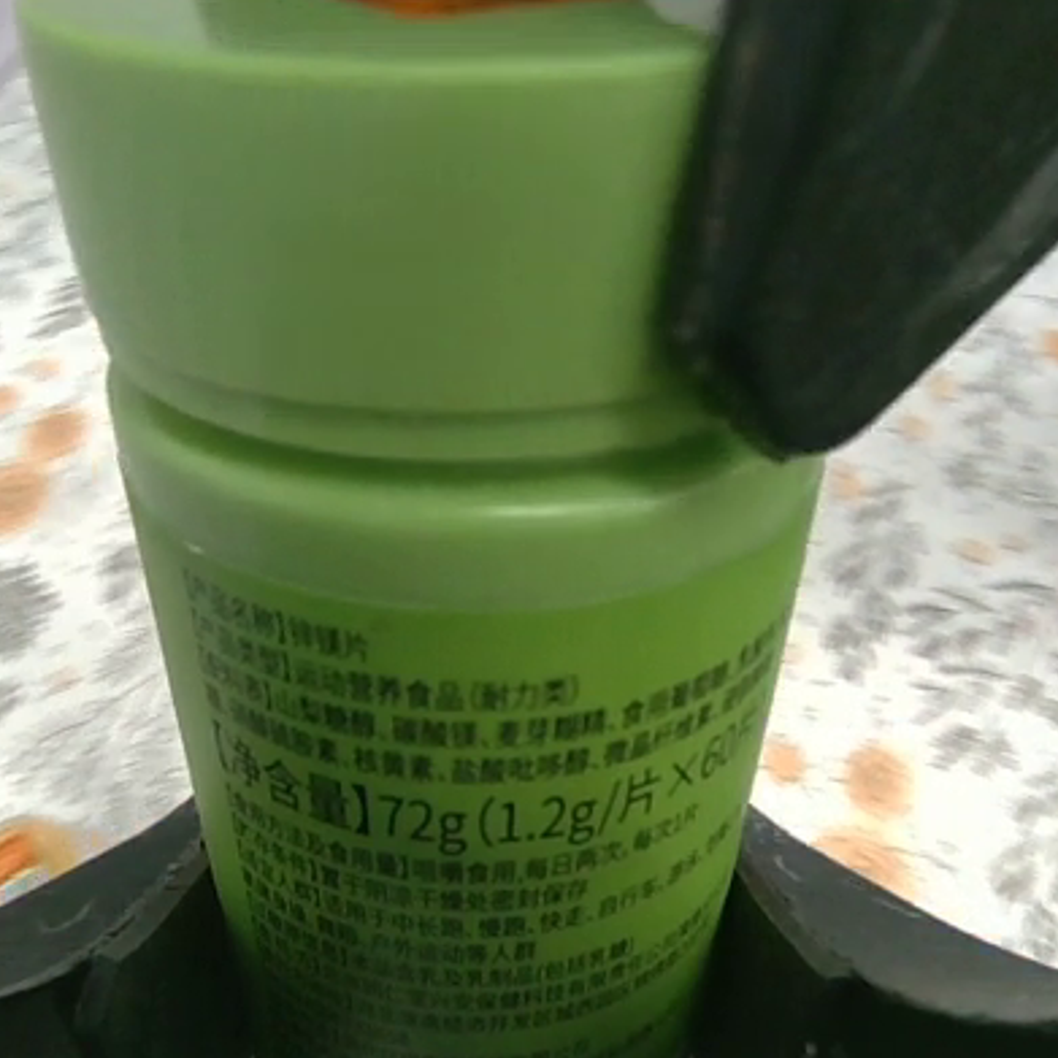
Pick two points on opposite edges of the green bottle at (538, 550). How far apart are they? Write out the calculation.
Physical size: about 4.7 cm
Opposite edges: (162, 637), (815, 486)
Apparent size = sqrt((815 - 162)^2 + (637 - 486)^2) = 670 px
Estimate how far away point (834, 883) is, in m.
0.10
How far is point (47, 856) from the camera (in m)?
0.33
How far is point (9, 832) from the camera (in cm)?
33.2
